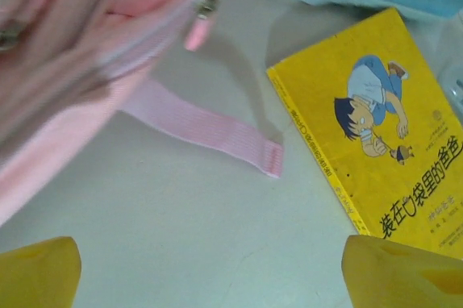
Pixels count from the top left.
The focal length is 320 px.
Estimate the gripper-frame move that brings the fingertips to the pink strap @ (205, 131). Left 0.4 cm, down 3.0 cm, forward 13.9 cm
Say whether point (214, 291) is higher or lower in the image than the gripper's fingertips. Lower
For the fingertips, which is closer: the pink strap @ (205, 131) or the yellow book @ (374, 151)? The pink strap
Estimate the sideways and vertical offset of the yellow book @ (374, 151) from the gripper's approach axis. Right 13.4 cm, down 5.5 cm
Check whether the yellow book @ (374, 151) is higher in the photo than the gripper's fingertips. Yes
